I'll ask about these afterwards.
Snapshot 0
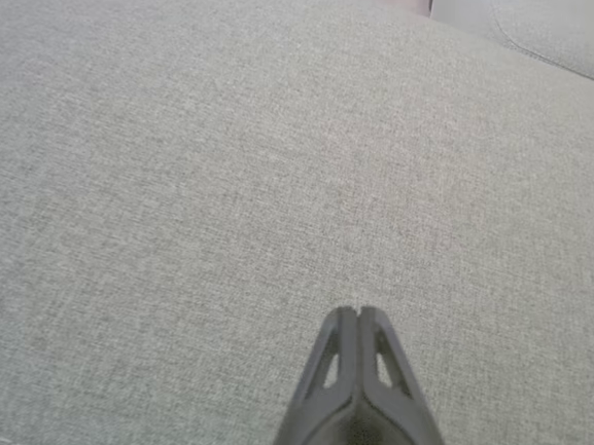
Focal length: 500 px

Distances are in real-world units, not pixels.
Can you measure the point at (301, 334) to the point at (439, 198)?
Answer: Just about 10.4 centimeters.
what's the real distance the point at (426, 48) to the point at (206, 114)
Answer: It's about 19.9 centimeters.
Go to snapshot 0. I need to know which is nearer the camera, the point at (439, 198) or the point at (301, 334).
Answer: The point at (301, 334) is closer to the camera.
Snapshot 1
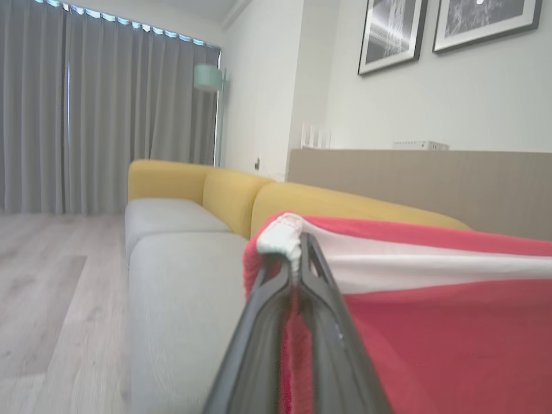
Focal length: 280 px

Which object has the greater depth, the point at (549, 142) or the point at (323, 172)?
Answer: The point at (323, 172) is the more distant one.
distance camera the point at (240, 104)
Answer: The camera is 283.1 centimeters from the point at (240, 104).
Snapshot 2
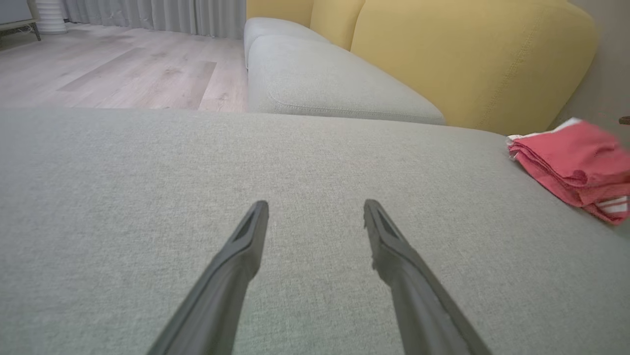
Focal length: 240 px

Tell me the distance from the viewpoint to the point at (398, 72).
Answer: Its depth is about 100.6 centimeters.
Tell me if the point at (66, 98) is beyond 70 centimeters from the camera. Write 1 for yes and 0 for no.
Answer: 1
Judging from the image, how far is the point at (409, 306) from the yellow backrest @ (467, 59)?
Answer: Estimated: 85.9 centimeters.
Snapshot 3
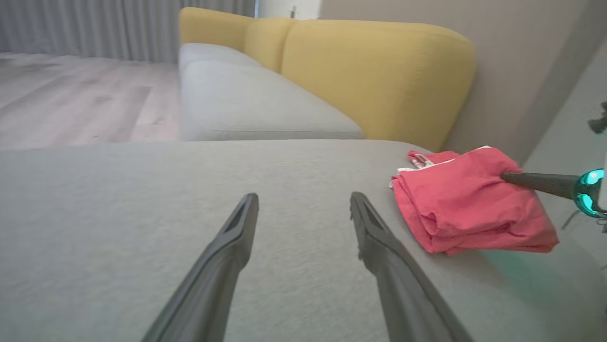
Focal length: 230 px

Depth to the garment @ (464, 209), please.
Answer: I'd estimate 26.6 centimeters.
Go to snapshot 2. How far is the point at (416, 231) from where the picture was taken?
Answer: Depth: 21.9 centimeters.
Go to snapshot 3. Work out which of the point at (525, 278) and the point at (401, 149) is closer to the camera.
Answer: The closer one is the point at (525, 278).
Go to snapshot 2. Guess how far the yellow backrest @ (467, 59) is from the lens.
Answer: Maybe 69.0 centimeters.
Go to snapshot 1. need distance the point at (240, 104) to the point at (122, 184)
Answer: roughly 163.6 centimeters
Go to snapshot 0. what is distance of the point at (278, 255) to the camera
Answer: Around 20.1 centimeters.
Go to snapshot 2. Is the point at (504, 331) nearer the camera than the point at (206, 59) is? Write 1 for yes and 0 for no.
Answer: 1
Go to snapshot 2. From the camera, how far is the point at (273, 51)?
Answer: The point at (273, 51) sits about 94.7 centimeters away.
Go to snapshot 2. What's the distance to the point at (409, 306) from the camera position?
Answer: Roughly 6.5 centimeters.
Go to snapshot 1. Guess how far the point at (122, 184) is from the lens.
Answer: Somewhere near 326.2 centimeters.
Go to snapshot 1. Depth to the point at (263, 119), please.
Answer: Depth: 231.9 centimeters.
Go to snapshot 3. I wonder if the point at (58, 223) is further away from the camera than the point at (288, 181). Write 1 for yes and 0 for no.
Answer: 0
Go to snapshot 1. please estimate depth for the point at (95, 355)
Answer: Depth: 102.4 centimeters.
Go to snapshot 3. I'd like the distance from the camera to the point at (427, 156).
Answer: It's 47.7 centimeters away.
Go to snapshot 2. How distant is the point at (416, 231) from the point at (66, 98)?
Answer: I get 165.7 centimeters.
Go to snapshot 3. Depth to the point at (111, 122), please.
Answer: 125.5 centimeters, roughly.
